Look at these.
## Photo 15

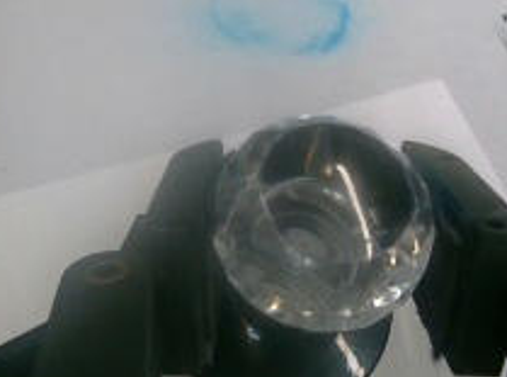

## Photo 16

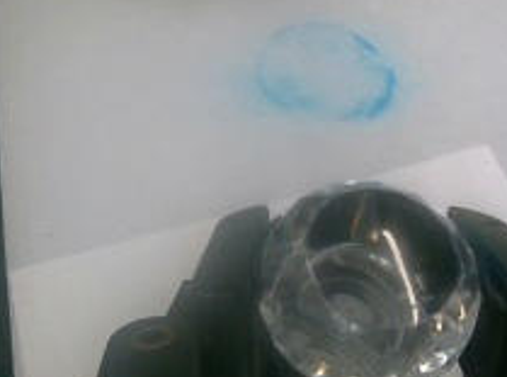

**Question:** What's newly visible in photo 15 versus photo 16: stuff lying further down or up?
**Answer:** Down

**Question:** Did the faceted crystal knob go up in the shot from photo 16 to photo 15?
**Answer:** Yes

